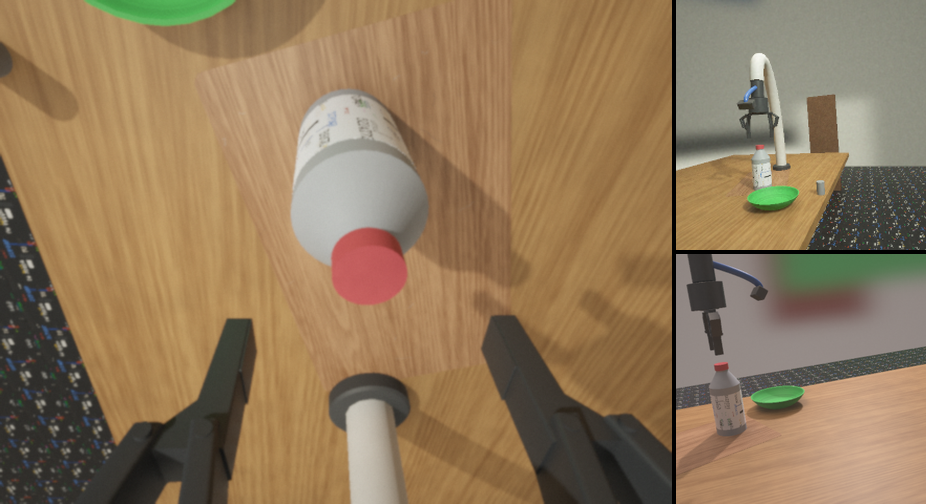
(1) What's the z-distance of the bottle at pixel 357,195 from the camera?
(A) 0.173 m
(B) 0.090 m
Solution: A
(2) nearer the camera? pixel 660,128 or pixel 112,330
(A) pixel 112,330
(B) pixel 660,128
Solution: B
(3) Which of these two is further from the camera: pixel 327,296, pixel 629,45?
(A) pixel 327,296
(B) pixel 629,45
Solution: A
